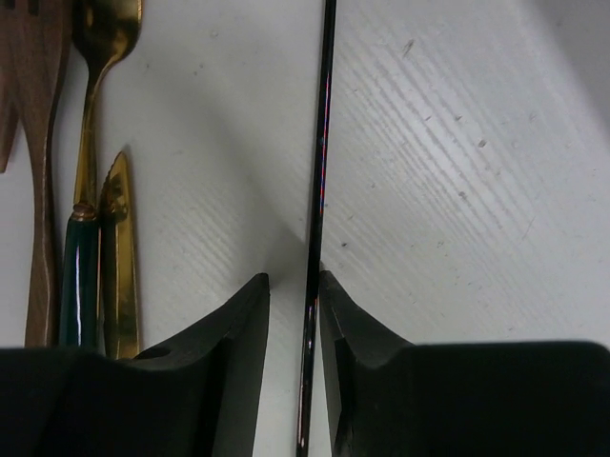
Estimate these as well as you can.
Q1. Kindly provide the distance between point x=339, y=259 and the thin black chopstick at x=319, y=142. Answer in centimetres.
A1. about 4.6 centimetres

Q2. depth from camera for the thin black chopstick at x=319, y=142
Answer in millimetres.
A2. about 132 millimetres

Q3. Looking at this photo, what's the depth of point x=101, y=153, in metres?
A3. about 0.131 metres

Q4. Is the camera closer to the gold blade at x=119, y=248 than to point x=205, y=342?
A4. no

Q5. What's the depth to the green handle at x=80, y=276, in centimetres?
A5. about 14.0 centimetres

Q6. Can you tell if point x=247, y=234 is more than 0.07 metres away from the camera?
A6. yes

